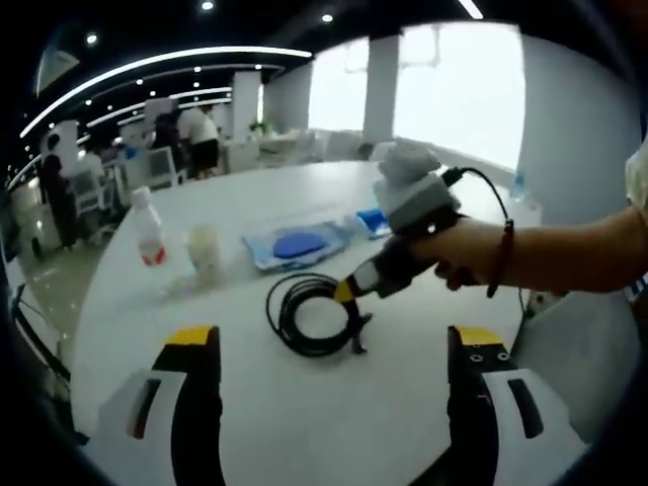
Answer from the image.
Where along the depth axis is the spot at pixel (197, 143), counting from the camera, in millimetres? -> 1975mm.
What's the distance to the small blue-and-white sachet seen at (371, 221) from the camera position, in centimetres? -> 50.6cm.
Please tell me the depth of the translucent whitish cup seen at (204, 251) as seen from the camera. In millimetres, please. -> 282mm.
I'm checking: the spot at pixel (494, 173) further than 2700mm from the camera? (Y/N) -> N.
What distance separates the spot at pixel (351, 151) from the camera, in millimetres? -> 2510mm.
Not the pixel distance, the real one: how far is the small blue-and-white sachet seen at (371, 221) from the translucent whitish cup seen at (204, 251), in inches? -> 14.5in.
